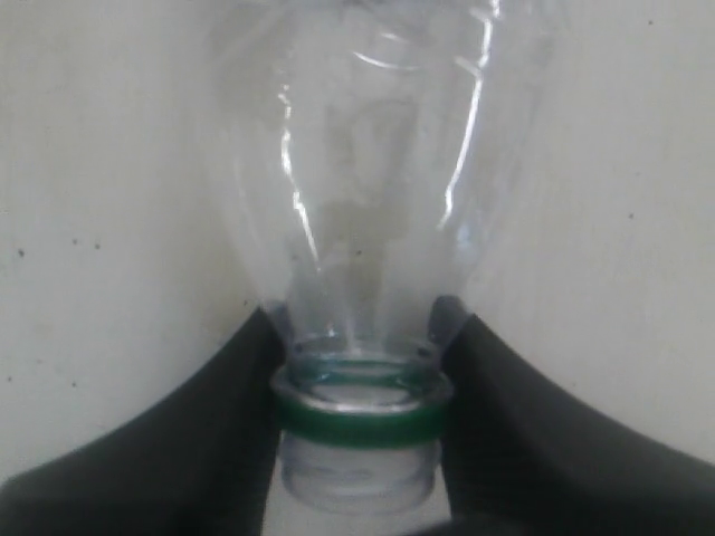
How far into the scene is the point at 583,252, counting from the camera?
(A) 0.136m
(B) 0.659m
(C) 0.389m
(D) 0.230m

(A)

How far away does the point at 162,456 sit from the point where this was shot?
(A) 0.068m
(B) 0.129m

(A)

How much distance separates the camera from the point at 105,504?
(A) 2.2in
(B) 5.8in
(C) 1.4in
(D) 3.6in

(A)

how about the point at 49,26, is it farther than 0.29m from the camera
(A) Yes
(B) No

(B)

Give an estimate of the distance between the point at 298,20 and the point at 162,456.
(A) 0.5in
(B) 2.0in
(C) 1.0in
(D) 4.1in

(D)

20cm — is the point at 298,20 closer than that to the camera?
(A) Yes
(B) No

(A)

